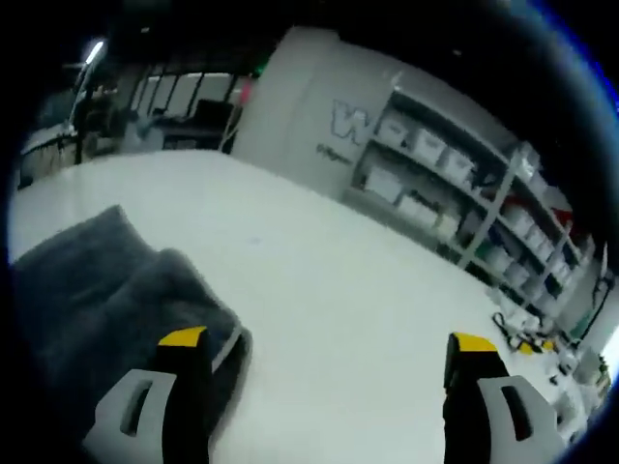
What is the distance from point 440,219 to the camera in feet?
6.765

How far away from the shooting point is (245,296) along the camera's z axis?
0.249m

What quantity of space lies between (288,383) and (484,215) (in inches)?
119.68

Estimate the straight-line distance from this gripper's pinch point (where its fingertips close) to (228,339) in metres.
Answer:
0.117

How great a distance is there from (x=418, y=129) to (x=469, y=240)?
1.633 metres

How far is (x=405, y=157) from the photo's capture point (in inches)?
86.56

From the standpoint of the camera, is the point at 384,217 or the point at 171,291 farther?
the point at 384,217

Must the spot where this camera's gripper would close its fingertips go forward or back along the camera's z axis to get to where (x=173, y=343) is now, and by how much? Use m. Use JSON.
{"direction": "back", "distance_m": 0.057}

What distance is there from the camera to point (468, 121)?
183.7cm

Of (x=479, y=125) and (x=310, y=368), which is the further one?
(x=479, y=125)

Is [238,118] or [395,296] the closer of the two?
[395,296]

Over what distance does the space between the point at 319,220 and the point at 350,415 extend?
515mm

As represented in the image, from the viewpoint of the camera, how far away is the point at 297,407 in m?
0.147

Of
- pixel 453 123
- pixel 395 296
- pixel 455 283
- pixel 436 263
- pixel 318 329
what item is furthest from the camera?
pixel 453 123

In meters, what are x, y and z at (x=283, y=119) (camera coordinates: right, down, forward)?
(-0.476, -1.508, 2.187)

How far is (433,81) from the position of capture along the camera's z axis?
176.5 centimetres

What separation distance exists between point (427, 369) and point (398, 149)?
6.070ft

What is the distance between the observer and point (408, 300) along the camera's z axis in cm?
40.5

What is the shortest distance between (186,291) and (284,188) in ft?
2.092

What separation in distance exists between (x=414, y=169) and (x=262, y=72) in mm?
2378

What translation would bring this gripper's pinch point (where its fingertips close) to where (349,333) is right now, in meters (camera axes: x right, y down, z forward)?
(0.027, 0.074, 0.138)

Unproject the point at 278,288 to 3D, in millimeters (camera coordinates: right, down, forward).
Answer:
(-65, 69, 290)

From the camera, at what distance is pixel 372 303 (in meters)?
0.350

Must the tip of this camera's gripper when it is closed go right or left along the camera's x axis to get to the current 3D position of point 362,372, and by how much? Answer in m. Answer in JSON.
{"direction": "right", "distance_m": 0.037}

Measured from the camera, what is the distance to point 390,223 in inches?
98.02

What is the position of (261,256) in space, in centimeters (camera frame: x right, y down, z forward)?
(-10.4, 2.7, 34.1)

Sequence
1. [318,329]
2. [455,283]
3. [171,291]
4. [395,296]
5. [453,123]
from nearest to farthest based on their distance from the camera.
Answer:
[171,291] < [318,329] < [395,296] < [455,283] < [453,123]
